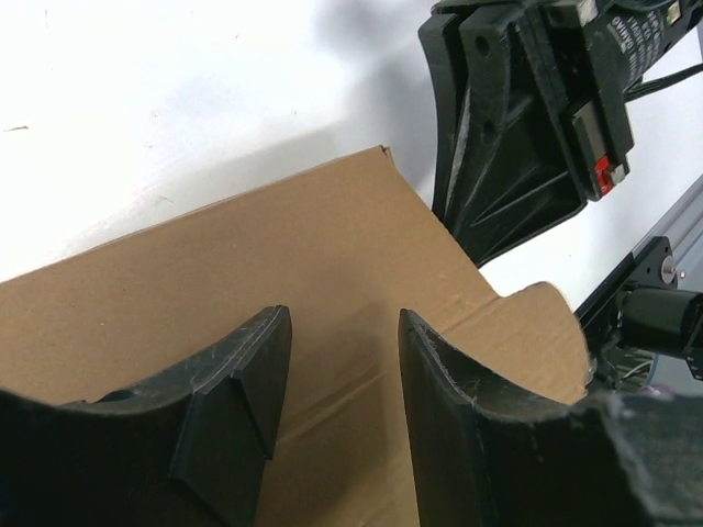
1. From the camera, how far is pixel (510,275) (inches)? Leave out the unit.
13
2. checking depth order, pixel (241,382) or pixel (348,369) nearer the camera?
pixel (241,382)
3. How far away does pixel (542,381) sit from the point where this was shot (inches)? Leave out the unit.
7
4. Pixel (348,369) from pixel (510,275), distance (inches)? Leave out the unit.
9
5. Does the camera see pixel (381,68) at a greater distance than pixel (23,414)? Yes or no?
yes
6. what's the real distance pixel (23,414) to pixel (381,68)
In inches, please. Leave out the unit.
10
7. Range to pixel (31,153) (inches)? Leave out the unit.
7
